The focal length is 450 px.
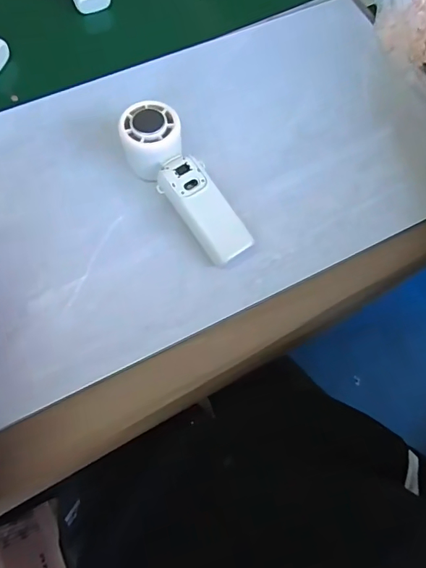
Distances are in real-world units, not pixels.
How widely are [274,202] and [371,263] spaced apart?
0.11 metres

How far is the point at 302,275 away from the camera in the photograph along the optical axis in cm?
41.1

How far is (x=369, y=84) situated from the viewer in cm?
48.1

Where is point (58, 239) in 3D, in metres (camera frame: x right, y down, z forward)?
(-0.145, -0.042, 0.422)

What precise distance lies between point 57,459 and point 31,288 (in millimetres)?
144

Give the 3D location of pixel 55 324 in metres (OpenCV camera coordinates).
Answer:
(-0.136, 0.034, 0.392)

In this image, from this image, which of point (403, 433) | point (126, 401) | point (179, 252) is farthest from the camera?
point (403, 433)

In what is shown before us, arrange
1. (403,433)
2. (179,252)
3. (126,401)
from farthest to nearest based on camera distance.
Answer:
(403,433), (179,252), (126,401)

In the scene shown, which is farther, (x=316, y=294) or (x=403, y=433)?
(x=403, y=433)

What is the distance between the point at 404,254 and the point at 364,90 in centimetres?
19.4

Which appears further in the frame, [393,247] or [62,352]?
[393,247]

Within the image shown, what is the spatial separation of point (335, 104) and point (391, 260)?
184mm

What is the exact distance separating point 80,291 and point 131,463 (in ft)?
0.57

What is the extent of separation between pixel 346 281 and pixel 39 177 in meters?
0.32

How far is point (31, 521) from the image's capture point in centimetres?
77.2

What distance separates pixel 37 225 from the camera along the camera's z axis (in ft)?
1.40

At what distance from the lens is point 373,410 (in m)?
1.15

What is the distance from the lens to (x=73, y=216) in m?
0.43

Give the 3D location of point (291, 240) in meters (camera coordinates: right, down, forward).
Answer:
(0.076, -0.042, 0.424)

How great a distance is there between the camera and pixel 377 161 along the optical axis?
445 millimetres

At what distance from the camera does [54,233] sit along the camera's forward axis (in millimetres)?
424

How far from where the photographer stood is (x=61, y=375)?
1.225 ft
